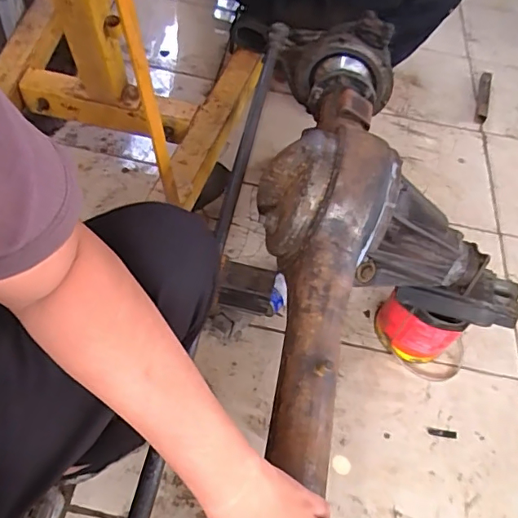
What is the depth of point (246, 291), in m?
0.90
